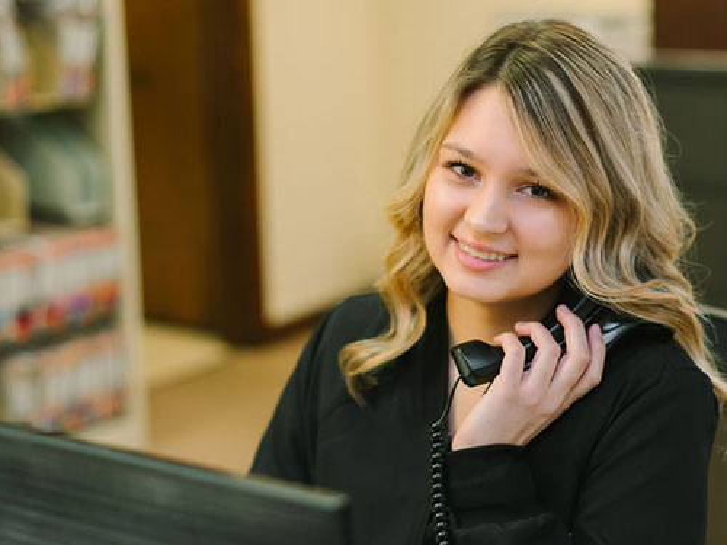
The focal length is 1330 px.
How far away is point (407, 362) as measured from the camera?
1513mm

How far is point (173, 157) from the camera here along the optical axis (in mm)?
4778

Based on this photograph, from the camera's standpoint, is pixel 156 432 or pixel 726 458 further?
pixel 156 432

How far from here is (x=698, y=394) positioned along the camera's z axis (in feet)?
4.37

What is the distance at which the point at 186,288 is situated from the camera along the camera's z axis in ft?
16.0

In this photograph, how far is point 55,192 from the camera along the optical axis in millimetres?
3575

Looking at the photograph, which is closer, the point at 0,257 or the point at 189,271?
the point at 0,257

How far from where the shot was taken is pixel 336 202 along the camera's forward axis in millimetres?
4970

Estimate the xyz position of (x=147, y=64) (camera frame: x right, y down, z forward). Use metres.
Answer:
(-0.76, -0.74, 4.77)

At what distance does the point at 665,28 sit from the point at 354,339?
2675 millimetres

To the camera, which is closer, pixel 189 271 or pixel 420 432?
pixel 420 432

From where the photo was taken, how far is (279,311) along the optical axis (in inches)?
187

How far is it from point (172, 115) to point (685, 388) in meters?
3.62

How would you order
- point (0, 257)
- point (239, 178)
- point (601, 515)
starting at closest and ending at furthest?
point (601, 515) < point (0, 257) < point (239, 178)

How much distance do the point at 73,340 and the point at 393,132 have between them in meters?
1.86

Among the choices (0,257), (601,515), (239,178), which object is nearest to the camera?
(601,515)

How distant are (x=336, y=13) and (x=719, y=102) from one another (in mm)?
1588

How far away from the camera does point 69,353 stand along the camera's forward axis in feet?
11.7

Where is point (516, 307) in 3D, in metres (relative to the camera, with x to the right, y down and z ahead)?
(0.17, 0.04, 1.47)

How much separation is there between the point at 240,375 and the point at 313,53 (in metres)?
1.19

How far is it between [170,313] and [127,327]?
1.21 m

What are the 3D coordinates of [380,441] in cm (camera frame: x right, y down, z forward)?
(2, 19, 148)

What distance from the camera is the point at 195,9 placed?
14.9ft
